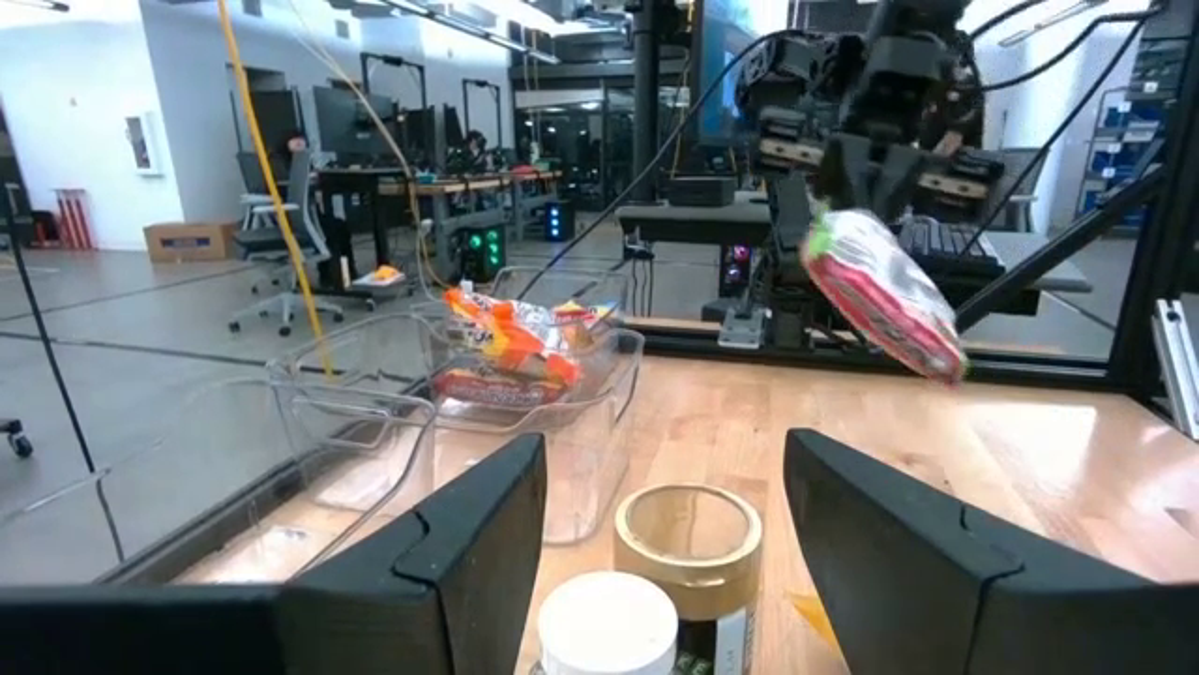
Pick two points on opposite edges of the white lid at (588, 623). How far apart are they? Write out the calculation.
Physical size: about 4.3 cm
Edge pixels: (538, 623), (677, 623)
Size in pixels = 677 - 538 = 139 px
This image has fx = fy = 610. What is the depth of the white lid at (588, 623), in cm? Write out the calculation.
Distance from the camera = focal length * physical size / size in pixels = 610 * 4.3 / 139 = 18.9 cm
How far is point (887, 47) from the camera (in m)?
0.448
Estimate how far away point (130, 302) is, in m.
4.410
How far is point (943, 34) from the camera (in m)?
0.453
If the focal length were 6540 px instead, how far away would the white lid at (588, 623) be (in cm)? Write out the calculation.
Distance from the camera = focal length * physical size / size in pixels = 6540 * 4.3 / 139 = 202.3 cm
